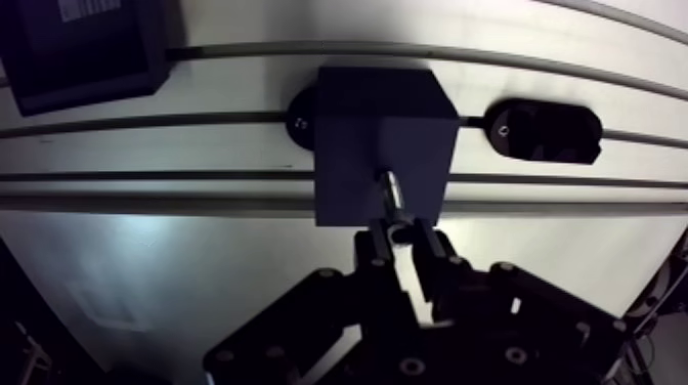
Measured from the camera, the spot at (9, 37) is 0.193 meters away.
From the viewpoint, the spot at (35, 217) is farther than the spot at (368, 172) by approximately 0.103 meters.
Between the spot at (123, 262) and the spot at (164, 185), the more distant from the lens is the spot at (123, 262).
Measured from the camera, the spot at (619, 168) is 0.287 meters away.
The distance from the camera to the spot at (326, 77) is 0.228 meters.
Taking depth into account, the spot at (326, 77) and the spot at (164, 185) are 0.167 meters apart.
